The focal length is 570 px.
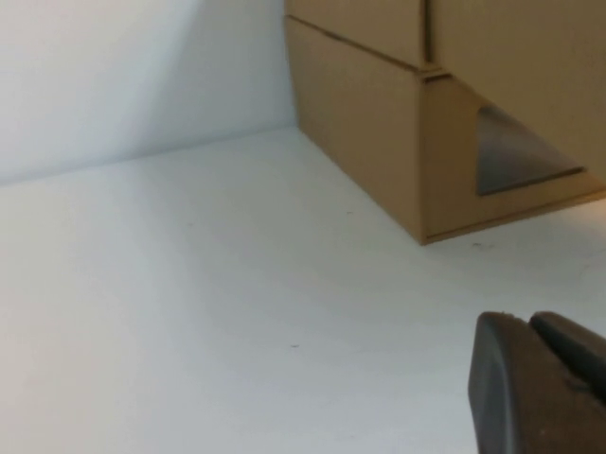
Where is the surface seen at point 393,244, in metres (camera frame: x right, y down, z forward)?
(0.071, 0.007, 0.424)

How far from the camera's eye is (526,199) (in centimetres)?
43.4

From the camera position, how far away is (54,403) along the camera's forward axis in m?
0.317

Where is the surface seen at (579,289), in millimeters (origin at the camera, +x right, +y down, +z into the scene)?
(175, 34, 358)

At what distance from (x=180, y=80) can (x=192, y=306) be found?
30.5 cm

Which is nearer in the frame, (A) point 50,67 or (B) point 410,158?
(B) point 410,158

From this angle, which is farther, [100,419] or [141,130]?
[141,130]

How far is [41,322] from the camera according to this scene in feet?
1.256

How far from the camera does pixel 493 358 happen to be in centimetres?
9.9

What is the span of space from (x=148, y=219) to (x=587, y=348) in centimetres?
44.1

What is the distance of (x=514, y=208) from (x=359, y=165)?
13.2 centimetres

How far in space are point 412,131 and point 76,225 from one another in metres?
0.300

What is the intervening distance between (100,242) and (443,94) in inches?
11.41

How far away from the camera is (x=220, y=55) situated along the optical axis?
0.596 meters

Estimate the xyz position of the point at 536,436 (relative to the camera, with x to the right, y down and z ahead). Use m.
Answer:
(0.029, 0.025, 0.071)

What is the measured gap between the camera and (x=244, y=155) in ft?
1.996

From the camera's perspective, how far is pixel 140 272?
423 millimetres

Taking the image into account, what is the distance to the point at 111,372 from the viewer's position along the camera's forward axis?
0.334 metres

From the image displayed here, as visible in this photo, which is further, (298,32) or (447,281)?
(298,32)

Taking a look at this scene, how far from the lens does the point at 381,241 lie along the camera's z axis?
0.429 metres

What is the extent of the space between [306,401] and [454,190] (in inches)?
7.65
